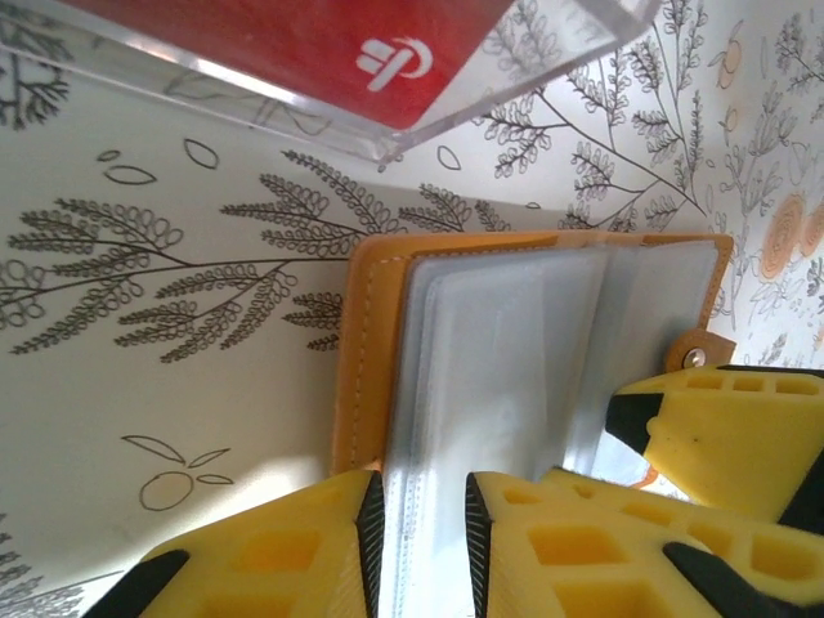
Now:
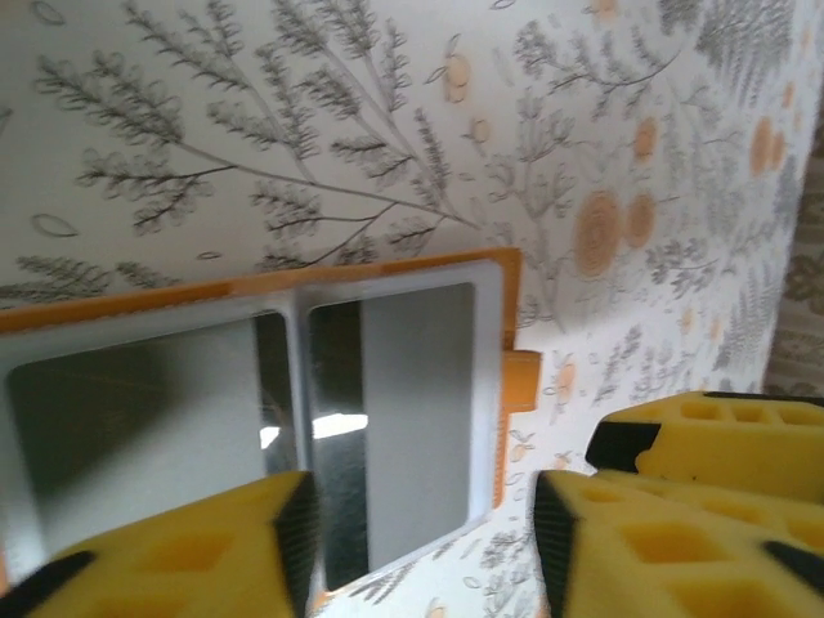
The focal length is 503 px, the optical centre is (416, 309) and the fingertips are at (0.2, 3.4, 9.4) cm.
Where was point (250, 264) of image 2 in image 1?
[556, 219]
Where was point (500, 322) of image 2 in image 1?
[701, 305]
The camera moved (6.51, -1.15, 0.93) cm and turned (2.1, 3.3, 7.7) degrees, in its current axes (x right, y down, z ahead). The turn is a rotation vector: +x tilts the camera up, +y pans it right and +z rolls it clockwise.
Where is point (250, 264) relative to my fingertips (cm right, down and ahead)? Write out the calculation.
In image 1: (556, 219)
Lens distortion: small
Without the rotation = (556, 219) rotated by (-2.1, -3.3, -7.7) degrees = (513, 223)
Parallax in x = 513 - 250 = 263 px
Pixels from centre = 513 - 416 = 97 px
Depth = (focal length × move right - pixels from centre × move ahead) / parallax = (503 × 6.51 - 97 × 0.93) / 263 = (3274.53 - 90.21) / 263 = 3184.32 / 263 = 12.1 cm
Right of the camera = (x - centre x) × depth / focal length = (250 - 416) × 12.1 / 503 = -4.0 cm
Down from the camera = (y - centre y) × depth / focal length = (264 - 309) × 12.1 / 503 = -1.1 cm
From the fingertips = (right, down, depth) - fingertips = (-4.0, -1.1, 12.1) - (0.2, 3.4, 9.4) = (-4.2, -4.5, 2.7) cm
Between the fingers? no
